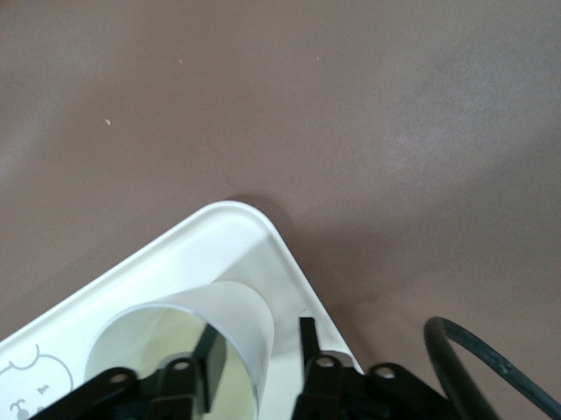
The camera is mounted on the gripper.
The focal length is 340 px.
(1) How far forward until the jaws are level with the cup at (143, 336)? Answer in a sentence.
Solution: In the pointing direction, the distance still to close between the jaws and the cup at (143, 336) is 0.5 in.
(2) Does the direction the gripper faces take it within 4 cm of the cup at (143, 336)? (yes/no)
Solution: no
